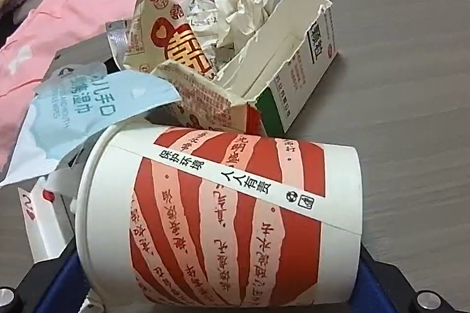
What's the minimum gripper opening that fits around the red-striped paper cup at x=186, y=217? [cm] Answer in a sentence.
Edge to edge, the red-striped paper cup at x=186, y=217 spans 5.5 cm.
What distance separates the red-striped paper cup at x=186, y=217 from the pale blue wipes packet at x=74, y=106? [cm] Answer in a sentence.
The red-striped paper cup at x=186, y=217 and the pale blue wipes packet at x=74, y=106 sit about 6.9 cm from each other.
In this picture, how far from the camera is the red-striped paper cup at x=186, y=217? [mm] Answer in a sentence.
The red-striped paper cup at x=186, y=217 lies at roughly 92 mm from the camera.
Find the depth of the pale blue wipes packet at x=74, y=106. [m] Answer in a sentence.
The range from the camera to the pale blue wipes packet at x=74, y=106 is 0.128 m.
